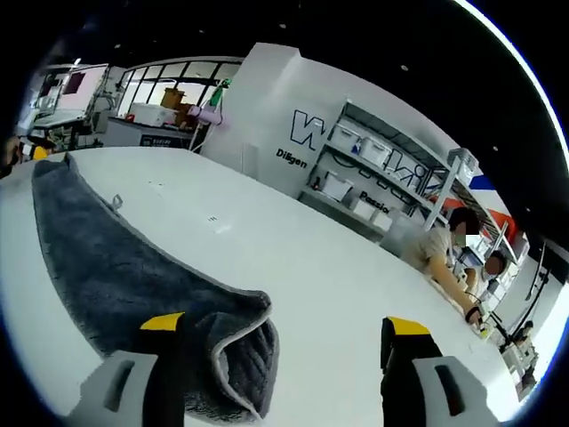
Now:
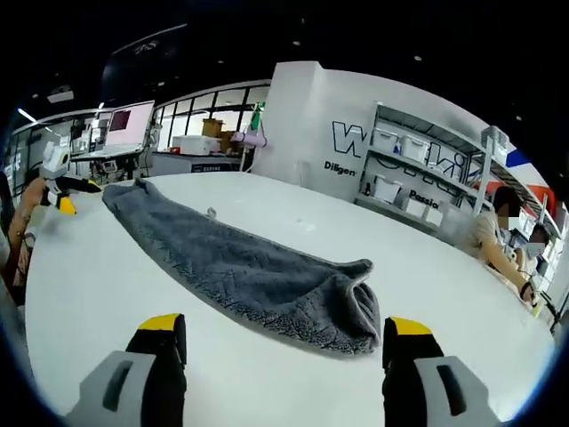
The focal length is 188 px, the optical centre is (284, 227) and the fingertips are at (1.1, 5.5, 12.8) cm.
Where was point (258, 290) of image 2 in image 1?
[118, 324]
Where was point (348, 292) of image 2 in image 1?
[212, 355]
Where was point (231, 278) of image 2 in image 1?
[94, 304]
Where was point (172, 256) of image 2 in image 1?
[53, 265]
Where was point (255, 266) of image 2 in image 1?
[126, 287]
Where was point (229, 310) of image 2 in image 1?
[91, 344]
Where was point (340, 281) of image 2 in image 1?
[213, 331]
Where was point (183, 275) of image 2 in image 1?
[59, 290]
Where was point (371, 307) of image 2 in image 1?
[266, 356]
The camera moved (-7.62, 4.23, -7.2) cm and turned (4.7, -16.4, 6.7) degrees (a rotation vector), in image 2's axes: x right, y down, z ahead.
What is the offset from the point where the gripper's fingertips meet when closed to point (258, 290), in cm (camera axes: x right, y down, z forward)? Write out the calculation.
Match in image 1: (118, 324)
Lens distortion: too large to triangulate
Depth by eye ≈ 20.6 cm
Right of the camera ≈ -3.1 cm
Down from the camera ≈ 7.2 cm
From the fingertips = (right, down, depth) − fingertips = (-3.1, 7.2, 20.6) − (1.1, 5.5, 12.8) = (-4.2, 1.7, 7.8) cm
Between the fingers? no
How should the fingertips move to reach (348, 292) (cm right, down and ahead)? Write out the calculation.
Match in image 1: (212, 355)
Lens distortion: too large to triangulate
Depth by eye ≈ 18.0 cm
Right of the camera ≈ 6.6 cm
Down from the camera ≈ 6.7 cm
From the fingertips = (right, down, depth) − fingertips = (6.6, 6.7, 18.0) − (1.1, 5.5, 12.8) = (5.5, 1.2, 5.2) cm
Between the fingers? no
